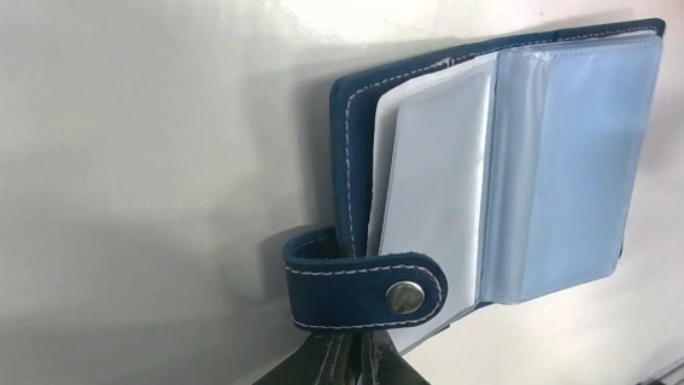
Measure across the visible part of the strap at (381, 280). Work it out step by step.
True size ≈ 4.0 cm
Endpoints: (287, 280), (445, 280)
Size in the image = 445 - 287 = 158 px
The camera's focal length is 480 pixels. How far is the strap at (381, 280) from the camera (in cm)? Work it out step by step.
Distance = focal length * true size / size in the image = 480 * 4.0 / 158 = 12.2 cm
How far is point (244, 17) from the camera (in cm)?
10.7
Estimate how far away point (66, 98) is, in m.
0.094
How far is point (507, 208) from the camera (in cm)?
16.4
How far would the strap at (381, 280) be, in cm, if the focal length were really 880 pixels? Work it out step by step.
Distance = focal length * true size / size in the image = 880 * 4.0 / 158 = 22.3 cm
